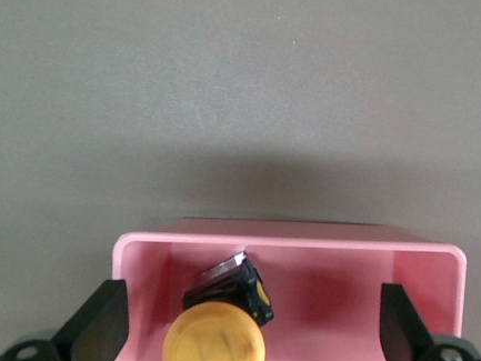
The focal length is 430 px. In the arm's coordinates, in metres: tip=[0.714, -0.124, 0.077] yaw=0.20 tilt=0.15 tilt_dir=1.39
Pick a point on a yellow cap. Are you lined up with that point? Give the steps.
Yellow cap: at (212, 351)
Where the gripper would land: (257, 247)
Gap right in the picture ≈ -0.017 m
Gap up in the picture ≈ -0.021 m
Picture right, in the arm's axes = (cos(yaw), sin(yaw)) = (cos(0.20), sin(0.20)) = (0.980, 0.199)
Picture up, in the arm's axes = (-sin(yaw), cos(yaw)) = (-0.199, 0.980)
Move = gap right * picture right + gap up * picture up = -0.017 * (0.980, 0.199) + (-0.021) * (-0.199, 0.980) = (-0.012, -0.024) m
Target = tip + move = (0.714, -0.124) + (-0.012, -0.024) = (0.702, -0.148) m
Distance to move = sqrt((-0.012)^2 + (-0.024)^2) = 0.027 m
Lined up (within 0.02 m)? 0.027 >= 0.02, so no
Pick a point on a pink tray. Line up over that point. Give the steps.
Pink tray: at (323, 271)
Where the gripper would land: (257, 247)
Gap right in the picture ≈ 0.038 m
Gap up in the picture ≈ -0.016 m
Picture right, in the arm's axes = (cos(yaw), sin(yaw)) = (cos(0.20), sin(0.20)) = (0.980, 0.199)
Picture up, in the arm's axes = (-sin(yaw), cos(yaw)) = (-0.199, 0.980)
Move = gap right * picture right + gap up * picture up = 0.038 * (0.980, 0.199) + (-0.016) * (-0.199, 0.980) = (0.040, -0.008) m
Target = tip + move = (0.714, -0.124) + (0.040, -0.008) = (0.754, -0.132) m
Distance to move = sqrt(0.040^2 + (-0.008)^2) = 0.041 m
Lined up before the move (within 0.02 m)? 0.041 >= 0.02, so no
